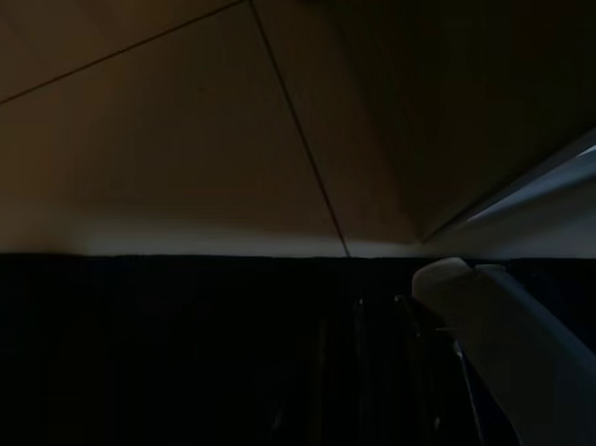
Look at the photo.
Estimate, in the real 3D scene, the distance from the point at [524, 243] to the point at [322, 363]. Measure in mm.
476 mm or so.
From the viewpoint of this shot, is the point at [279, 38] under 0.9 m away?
Yes
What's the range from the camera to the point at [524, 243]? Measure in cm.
Close to 50.6 cm.
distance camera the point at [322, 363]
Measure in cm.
That's 8.3 cm.
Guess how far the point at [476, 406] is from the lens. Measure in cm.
The camera is 7.3 cm from the point at [476, 406].
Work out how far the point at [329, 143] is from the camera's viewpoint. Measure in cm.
Somewhere near 57.1 cm.
